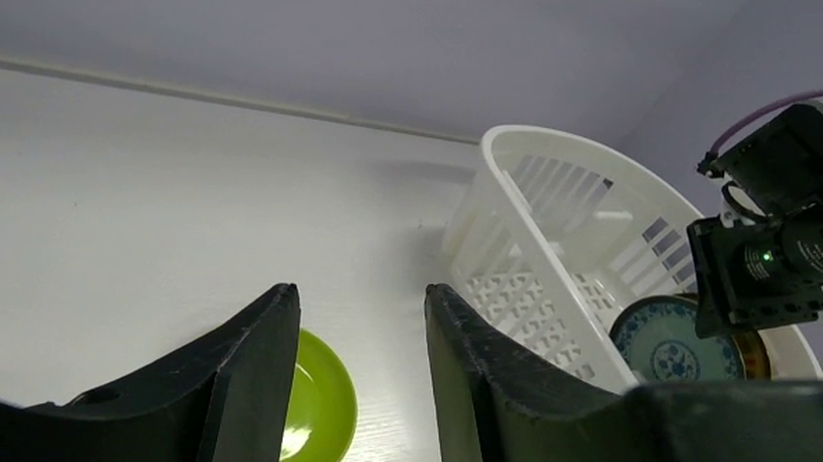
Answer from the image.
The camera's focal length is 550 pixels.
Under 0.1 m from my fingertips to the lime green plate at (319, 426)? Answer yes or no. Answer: no
